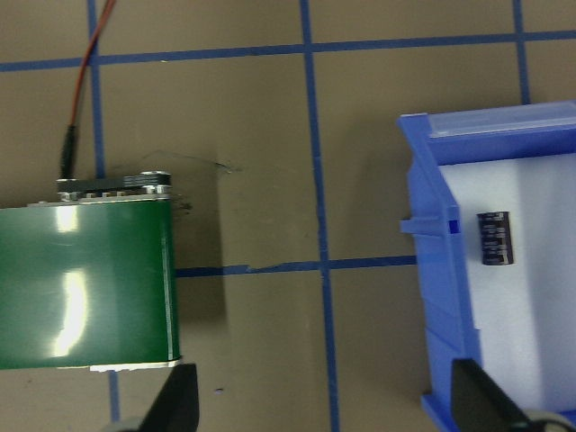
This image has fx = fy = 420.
**Question:** Before grasping the capacitor, does the gripper need to go left?
**Answer:** Nope.

**Question:** Before grasping the blue bin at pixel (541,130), does the gripper need to go left?
**Answer:** Nope.

**Question:** Robot self-check: advance 40 centimeters in gripper direction; still short of the capacitor?
**Answer:** Nope.

